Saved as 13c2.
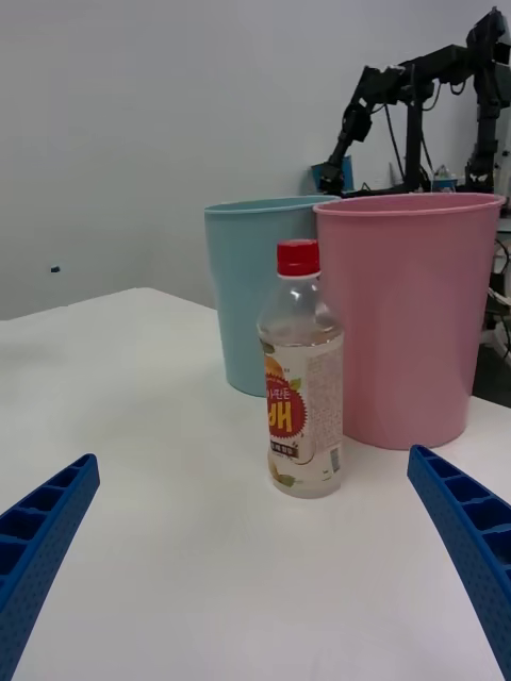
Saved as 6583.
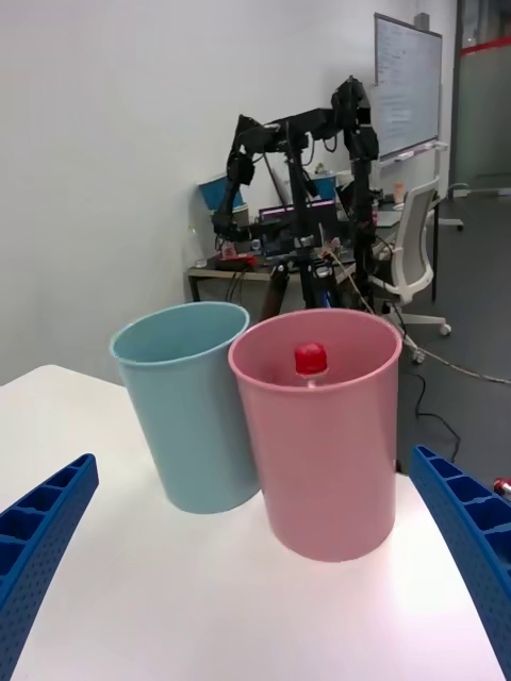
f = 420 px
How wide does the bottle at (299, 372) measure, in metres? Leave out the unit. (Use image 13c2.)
0.059
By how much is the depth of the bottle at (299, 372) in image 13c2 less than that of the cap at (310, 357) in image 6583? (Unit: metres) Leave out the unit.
0.103
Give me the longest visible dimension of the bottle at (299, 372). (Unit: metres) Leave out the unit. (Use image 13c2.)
0.208
